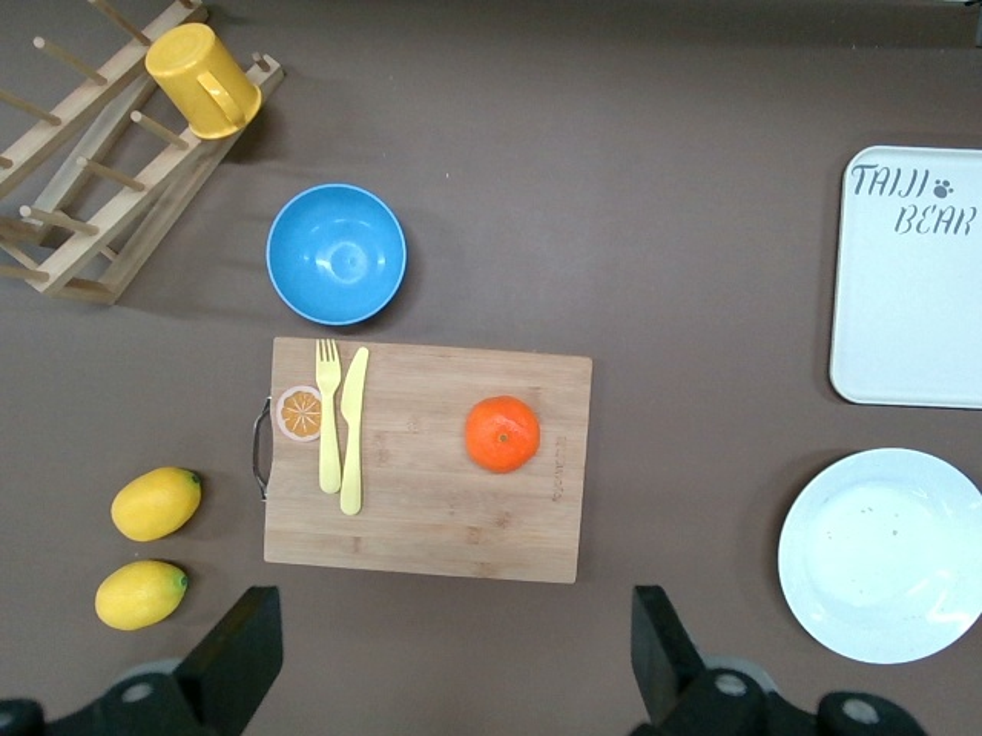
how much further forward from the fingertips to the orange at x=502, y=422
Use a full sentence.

In the gripper's forward direction, the gap from the tips to the orange at x=502, y=422 measures 39.5 centimetres.

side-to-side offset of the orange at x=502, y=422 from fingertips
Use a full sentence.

The TCP must translate sideways to align with the orange at x=502, y=422, by 1.6 centimetres right.

